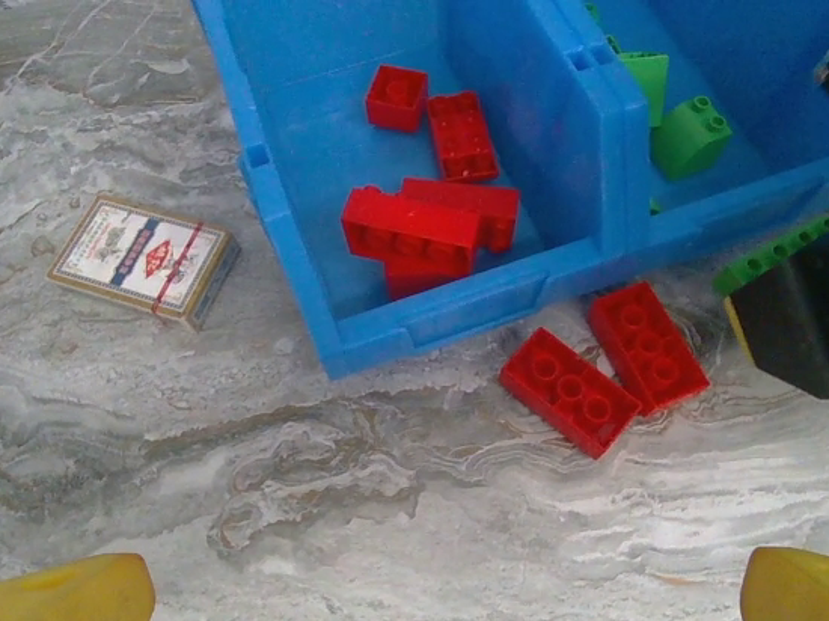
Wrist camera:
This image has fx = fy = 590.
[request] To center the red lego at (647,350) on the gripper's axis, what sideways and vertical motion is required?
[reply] 10.5 cm right / 5.3 cm down
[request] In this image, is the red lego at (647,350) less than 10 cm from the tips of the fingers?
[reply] no
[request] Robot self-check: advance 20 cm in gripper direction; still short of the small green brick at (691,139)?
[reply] yes
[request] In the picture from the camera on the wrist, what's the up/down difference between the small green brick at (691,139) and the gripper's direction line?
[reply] 4.2 cm up
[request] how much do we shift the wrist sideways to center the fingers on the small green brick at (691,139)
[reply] 14.3 cm right
